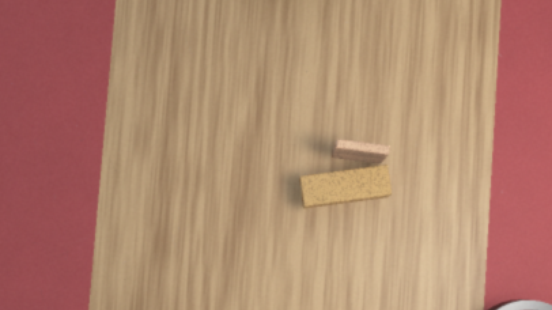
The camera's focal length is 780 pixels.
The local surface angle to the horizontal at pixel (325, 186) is 0 degrees.
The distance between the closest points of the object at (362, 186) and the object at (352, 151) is 4 millimetres.
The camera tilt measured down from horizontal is 81 degrees.
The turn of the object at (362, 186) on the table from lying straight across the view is 8 degrees.
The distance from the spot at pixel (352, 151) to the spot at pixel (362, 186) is 33 millimetres.
